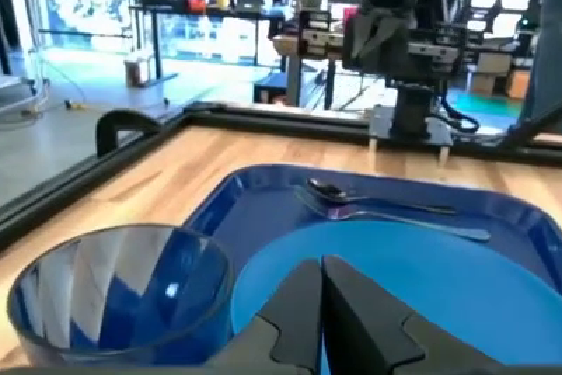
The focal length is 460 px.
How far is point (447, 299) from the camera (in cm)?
36.6
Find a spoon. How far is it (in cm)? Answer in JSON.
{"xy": [323, 190], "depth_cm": 55.0}
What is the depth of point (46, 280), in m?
0.21
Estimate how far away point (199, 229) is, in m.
0.44
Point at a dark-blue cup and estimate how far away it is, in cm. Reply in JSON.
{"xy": [118, 302], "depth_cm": 23.7}
